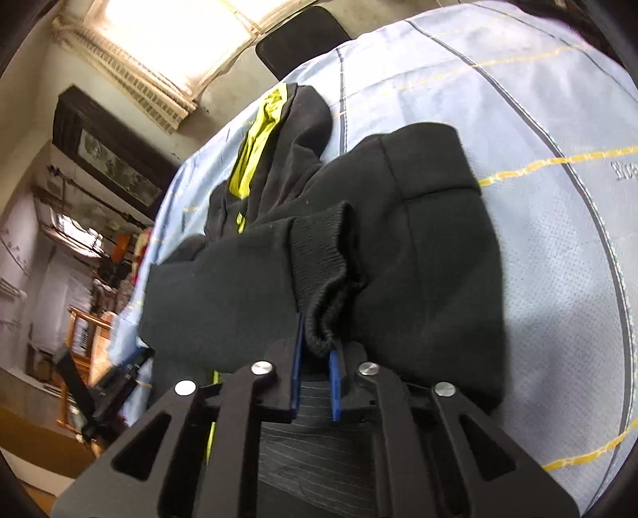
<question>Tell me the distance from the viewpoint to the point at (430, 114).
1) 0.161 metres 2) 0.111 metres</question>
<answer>1</answer>
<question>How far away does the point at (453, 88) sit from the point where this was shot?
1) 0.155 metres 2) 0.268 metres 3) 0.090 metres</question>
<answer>1</answer>
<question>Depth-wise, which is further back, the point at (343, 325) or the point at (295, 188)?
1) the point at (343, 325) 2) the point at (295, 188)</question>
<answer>2</answer>
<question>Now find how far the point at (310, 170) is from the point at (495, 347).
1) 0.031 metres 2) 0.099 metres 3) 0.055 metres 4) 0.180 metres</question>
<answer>4</answer>
